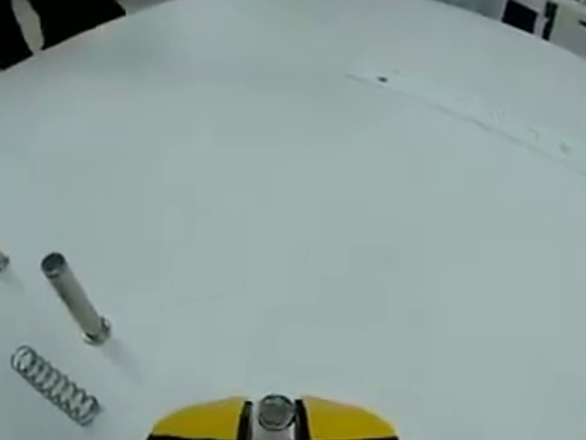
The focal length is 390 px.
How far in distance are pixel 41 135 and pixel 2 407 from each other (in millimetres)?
271

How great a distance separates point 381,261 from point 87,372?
176 millimetres

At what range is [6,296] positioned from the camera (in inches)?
7.48

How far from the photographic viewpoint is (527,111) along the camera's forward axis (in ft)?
1.376

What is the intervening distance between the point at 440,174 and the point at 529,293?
0.122 m

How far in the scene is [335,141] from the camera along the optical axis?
322 millimetres

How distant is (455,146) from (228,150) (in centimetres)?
20.3

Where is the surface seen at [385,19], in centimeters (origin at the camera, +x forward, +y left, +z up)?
(64.1, -17.6, 36.8)

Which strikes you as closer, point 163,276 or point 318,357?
point 318,357

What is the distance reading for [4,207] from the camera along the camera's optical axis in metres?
0.245

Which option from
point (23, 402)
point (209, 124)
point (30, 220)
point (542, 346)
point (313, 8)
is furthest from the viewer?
point (313, 8)

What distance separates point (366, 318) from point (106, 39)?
56.3cm

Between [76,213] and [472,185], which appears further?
[472,185]

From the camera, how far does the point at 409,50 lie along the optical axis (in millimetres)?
522

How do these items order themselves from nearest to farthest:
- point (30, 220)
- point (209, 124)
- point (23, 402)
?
1. point (23, 402)
2. point (30, 220)
3. point (209, 124)

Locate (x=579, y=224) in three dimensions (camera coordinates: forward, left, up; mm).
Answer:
(271, -248, -2)

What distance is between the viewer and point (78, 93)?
1.255 feet

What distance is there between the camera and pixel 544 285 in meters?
0.223

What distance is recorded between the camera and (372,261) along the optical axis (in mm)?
231

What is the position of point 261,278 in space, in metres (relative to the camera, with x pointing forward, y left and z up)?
(0.218, 0.017, -0.033)

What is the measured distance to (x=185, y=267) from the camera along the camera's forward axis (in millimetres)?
219

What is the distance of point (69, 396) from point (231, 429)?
117mm

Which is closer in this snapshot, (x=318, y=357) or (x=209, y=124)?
(x=318, y=357)
